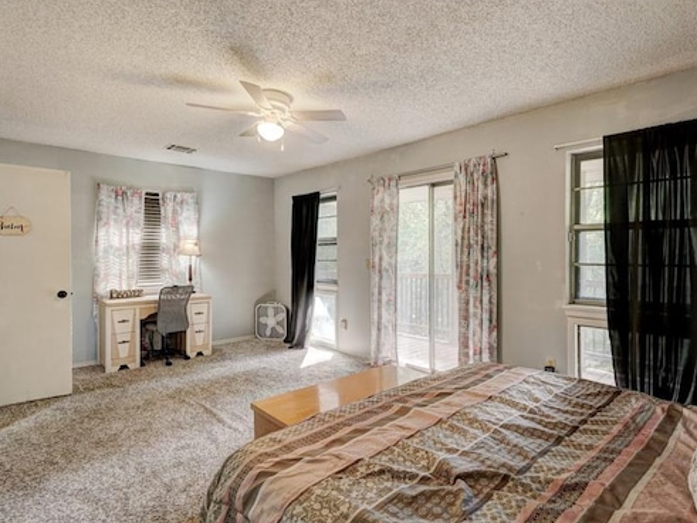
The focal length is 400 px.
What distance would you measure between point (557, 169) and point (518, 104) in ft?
2.00

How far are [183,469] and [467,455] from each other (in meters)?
1.96

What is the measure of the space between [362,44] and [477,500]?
7.54 ft

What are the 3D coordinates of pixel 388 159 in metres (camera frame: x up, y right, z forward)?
(1.17, 0.48, 4.54)

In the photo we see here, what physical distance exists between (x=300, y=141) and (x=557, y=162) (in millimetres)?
2548

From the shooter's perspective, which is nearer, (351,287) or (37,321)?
(37,321)

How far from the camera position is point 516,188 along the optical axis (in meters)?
3.32

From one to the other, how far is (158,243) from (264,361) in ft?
7.00

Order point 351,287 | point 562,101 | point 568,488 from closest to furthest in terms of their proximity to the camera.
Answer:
point 568,488 → point 562,101 → point 351,287

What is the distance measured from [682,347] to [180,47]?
3583 millimetres

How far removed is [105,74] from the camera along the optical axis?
2.84 m

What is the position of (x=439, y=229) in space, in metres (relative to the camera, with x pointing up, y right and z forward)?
(0.34, 0.99, 4.18)

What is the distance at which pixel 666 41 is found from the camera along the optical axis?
2.10m

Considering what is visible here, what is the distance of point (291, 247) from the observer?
19.6ft

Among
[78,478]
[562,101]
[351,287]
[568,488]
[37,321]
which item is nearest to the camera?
[568,488]

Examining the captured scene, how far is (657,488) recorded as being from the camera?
1095mm

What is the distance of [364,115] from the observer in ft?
11.3

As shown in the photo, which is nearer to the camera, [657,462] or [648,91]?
[657,462]

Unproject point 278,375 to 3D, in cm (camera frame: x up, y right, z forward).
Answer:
(-122, -72, 432)

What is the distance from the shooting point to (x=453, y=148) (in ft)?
12.6

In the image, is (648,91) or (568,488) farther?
(648,91)

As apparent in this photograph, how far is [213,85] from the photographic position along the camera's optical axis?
2.93 m

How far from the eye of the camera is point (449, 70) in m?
2.56
